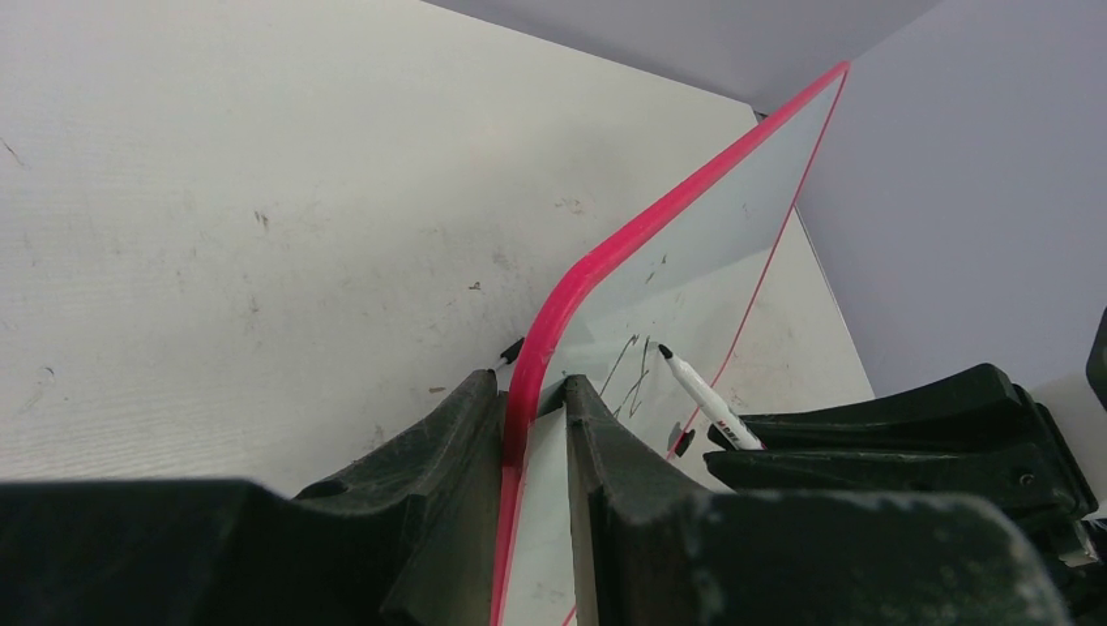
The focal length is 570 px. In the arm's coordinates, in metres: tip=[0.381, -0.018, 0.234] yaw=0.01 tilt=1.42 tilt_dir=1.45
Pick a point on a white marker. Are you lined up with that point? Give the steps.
White marker: pixel (743, 442)
Where the gripper would land, going straight down: (531, 384)
Offset right in the picture ≈ 0.140 m
Offset up in the picture ≈ 0.016 m (measured in the arm's xy plane; from this camera angle, the point appears below the landing spot)
Picture right, in the arm's axes = (cos(yaw), sin(yaw)) = (cos(0.01), sin(0.01)) = (1.000, 0.010)
Picture up, in the arm's axes = (-sin(yaw), cos(yaw)) = (-0.010, 1.000)
Move = offset right · picture right + offset up · picture up = 0.140 · (1.000, 0.010) + 0.016 · (-0.010, 1.000) = (0.140, 0.017) m
New position = tip + move = (0.381, -0.018) + (0.140, 0.017) = (0.521, -0.001) m
Length of the move = √(0.140² + 0.017²) = 0.141 m
Lined up (within 0.02 m)? 0.141 ≥ 0.02, so no
